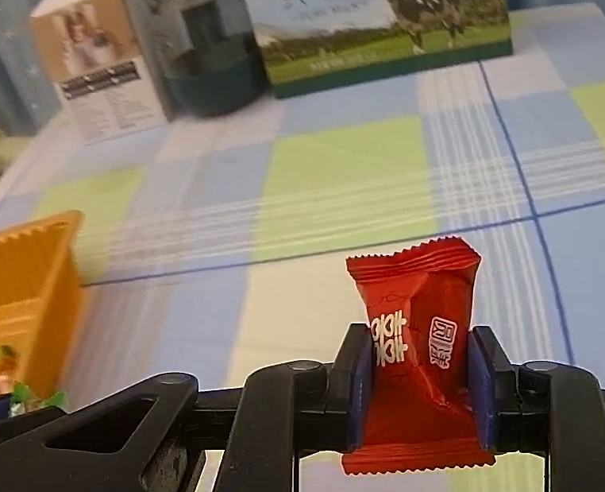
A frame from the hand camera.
3D distance between the spot at pixel (x=597, y=122) and the spot at pixel (x=25, y=289): 54.4 cm
red snack packet pixel: (x=418, y=348)
the spot at pixel (x=501, y=103) range from camera: 53.3 cm
